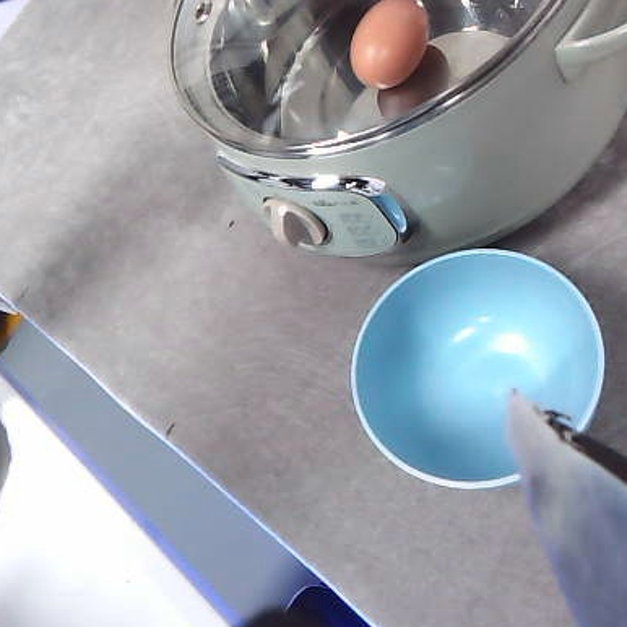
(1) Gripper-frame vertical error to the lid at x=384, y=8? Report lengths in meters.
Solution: up by 0.066 m
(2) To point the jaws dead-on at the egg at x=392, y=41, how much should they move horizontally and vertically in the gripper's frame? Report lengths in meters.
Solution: right by 0.074 m, up by 0.049 m
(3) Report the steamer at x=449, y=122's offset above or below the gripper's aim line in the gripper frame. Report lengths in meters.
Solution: up by 0.020 m
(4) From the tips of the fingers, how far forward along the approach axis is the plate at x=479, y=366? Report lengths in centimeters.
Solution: 23.6 cm
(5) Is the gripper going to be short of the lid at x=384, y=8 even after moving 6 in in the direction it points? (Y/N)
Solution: Y
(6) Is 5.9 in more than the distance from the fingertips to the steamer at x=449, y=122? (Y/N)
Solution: N
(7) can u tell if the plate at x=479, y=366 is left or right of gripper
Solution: right
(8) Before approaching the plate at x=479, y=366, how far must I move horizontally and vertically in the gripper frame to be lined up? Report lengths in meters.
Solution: right by 0.116 m, down by 0.113 m
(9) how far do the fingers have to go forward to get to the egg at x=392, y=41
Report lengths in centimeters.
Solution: 33.3 cm
